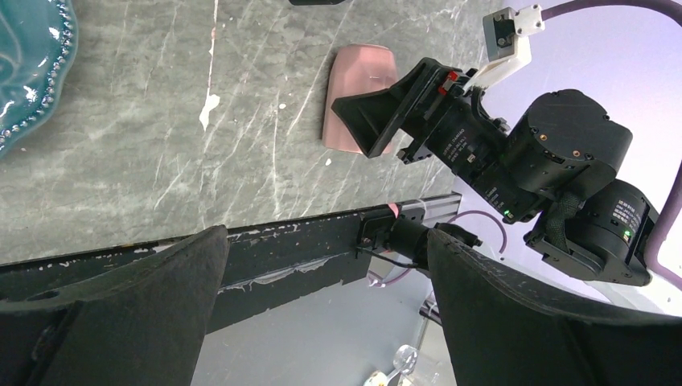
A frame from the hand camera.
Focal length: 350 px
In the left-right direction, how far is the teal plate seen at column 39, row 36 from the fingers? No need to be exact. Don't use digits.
one hundred fifty-six millimetres left
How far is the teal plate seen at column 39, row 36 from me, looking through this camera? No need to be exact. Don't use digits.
one hundred eighty-three millimetres
